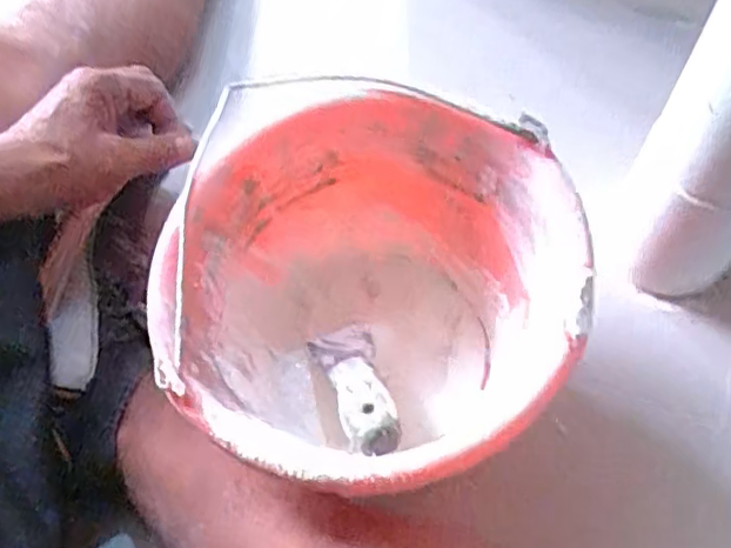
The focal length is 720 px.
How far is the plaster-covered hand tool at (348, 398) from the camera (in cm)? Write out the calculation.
Edges: (338, 329), (370, 456)
Actual span across the line of sight ≈ 8.1 cm
Span in pixels = √((370 − 338)² + (456 − 329)²) = 131 px
Depth = focal length × actual span / span in pixels = 720 × 8.1 / 131 = 44.5 cm
